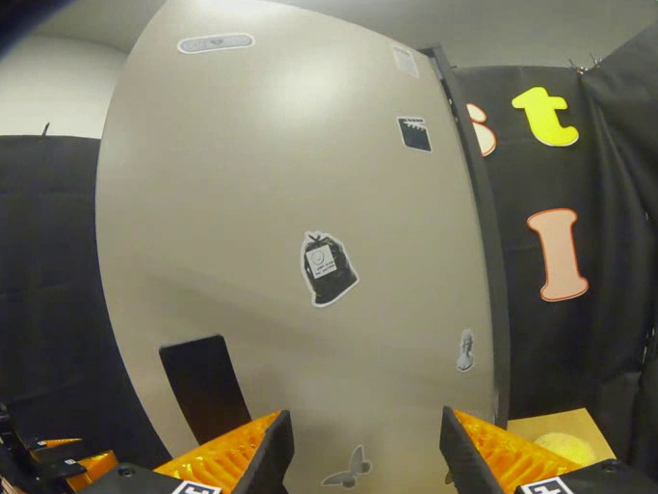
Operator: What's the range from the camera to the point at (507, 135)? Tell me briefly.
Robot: 33.5 inches or so.
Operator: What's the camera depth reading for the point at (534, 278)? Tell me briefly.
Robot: Roughly 31.2 inches.
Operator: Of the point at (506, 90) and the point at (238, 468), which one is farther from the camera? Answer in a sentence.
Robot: The point at (506, 90) is further away.
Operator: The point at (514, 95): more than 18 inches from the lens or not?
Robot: Yes
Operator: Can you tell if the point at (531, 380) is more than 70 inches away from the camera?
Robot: No
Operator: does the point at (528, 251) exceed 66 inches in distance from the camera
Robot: No
